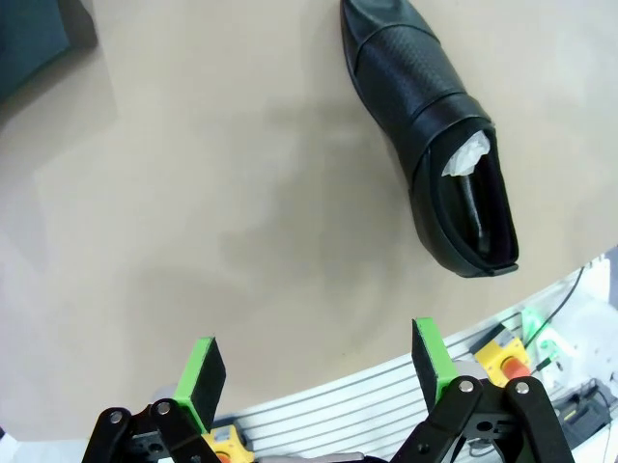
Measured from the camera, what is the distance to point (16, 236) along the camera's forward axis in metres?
0.291

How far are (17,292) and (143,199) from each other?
216 mm

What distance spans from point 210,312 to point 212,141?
162 millimetres

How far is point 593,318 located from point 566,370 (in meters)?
0.112

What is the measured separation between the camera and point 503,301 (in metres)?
0.356

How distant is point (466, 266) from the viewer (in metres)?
0.251

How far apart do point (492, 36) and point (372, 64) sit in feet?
0.524

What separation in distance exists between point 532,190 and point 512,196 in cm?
3.0

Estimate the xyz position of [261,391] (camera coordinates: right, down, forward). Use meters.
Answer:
(-0.054, 0.169, 0.357)

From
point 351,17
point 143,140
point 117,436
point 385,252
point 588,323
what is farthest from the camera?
point 588,323

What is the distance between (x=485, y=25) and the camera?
27.9 centimetres

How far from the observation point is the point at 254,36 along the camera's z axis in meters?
0.270

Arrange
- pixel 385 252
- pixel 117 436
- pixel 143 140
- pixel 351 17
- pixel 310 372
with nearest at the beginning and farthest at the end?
1. pixel 117 436
2. pixel 351 17
3. pixel 143 140
4. pixel 385 252
5. pixel 310 372

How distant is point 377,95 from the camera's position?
0.850ft

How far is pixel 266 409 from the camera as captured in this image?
525 millimetres

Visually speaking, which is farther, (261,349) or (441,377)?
(261,349)

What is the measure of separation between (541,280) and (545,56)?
0.262 m

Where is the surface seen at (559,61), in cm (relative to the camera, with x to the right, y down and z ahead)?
(28.6, -20.2, 29.2)

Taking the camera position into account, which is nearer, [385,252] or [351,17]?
[351,17]

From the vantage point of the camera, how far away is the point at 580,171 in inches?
12.82

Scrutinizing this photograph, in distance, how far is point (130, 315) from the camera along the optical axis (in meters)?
0.323

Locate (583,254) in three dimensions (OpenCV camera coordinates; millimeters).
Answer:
(353, 22, 354)

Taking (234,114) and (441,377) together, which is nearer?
(441,377)
